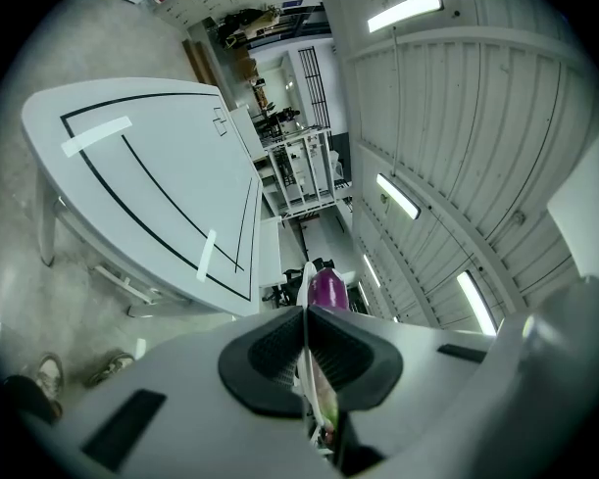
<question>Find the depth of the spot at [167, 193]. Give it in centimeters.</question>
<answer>The spot at [167, 193] sits about 14.2 centimeters away.</answer>
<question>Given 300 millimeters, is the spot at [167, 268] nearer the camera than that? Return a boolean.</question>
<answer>true</answer>
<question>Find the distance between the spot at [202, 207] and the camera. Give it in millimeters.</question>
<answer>208 millimeters from the camera.</answer>
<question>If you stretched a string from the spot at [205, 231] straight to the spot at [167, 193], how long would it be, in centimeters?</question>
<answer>About 7.9 centimeters, straight-line.</answer>
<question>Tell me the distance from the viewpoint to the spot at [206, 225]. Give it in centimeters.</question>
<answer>Roughly 20.9 centimeters from the viewpoint.</answer>
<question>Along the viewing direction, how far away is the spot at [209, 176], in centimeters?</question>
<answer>It's roughly 23.7 centimeters from the lens.</answer>
